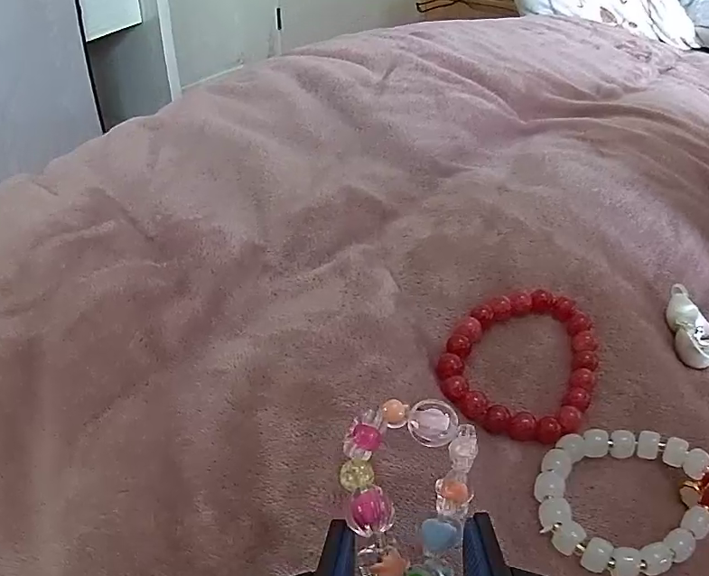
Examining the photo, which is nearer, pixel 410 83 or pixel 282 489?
pixel 282 489

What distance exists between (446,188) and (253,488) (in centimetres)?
19.9

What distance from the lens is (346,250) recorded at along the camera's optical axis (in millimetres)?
253

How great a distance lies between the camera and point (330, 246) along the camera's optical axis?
0.255 meters

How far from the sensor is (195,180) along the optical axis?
29.3 cm

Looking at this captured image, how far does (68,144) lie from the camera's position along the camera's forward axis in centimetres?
136.3

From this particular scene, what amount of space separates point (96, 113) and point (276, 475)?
60.38 inches

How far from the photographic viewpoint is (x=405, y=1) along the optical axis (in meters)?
1.867

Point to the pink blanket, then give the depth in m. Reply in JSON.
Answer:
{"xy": [125, 333], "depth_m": 0.205}

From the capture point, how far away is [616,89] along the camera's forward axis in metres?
0.489

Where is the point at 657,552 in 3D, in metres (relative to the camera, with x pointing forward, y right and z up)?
(0.135, 0.092, -0.076)

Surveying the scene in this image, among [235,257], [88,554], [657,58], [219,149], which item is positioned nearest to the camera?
[88,554]

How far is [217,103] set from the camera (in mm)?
361

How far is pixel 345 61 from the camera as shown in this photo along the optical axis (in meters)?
0.414

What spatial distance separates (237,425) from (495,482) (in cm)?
8.6

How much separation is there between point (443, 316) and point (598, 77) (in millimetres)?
419

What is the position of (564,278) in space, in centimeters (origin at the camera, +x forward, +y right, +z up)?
(23.9, 9.4, 0.6)

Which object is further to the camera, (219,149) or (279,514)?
(219,149)
